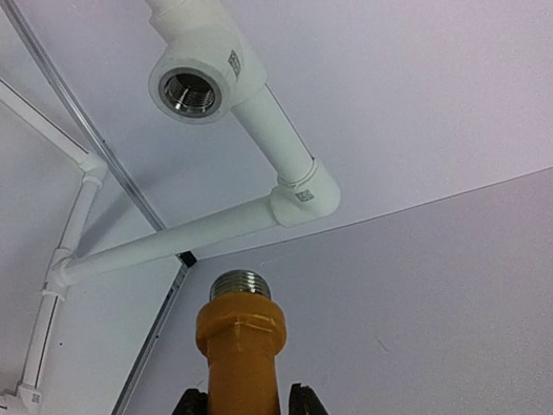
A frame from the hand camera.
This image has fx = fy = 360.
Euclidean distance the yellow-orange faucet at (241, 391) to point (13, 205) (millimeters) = 467
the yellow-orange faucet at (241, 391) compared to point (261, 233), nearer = yellow-orange faucet at (241, 391)
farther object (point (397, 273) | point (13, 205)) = point (397, 273)
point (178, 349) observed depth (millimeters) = 542
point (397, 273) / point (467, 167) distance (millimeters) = 206
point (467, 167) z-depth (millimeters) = 519
